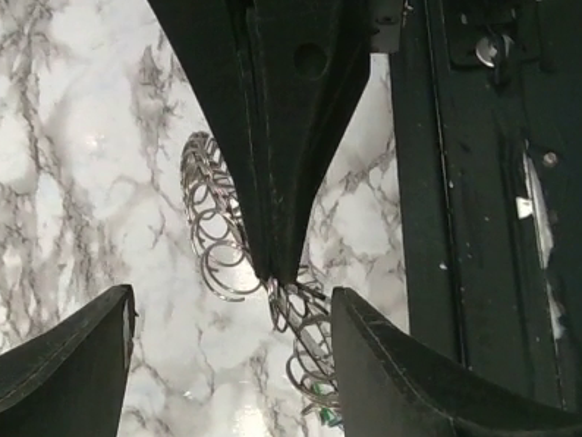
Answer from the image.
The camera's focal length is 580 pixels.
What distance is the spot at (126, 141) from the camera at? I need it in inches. Depth: 19.1 in.
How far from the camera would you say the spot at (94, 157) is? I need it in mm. That's 484 mm.
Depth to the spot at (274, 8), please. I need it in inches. Roughly 4.9 in.
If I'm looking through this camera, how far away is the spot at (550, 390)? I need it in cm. Its depth is about 40.7 cm.
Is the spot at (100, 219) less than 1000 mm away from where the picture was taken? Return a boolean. true
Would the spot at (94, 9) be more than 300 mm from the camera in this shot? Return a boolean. true
